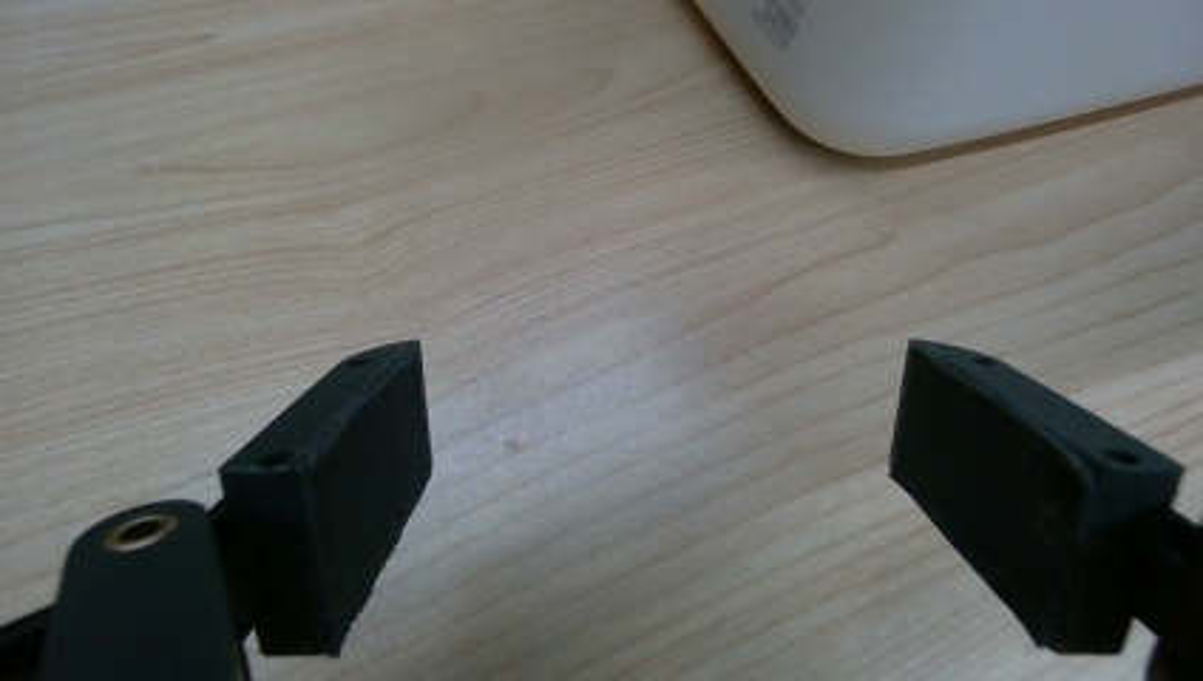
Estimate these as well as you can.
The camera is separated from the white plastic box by 0.16 m.
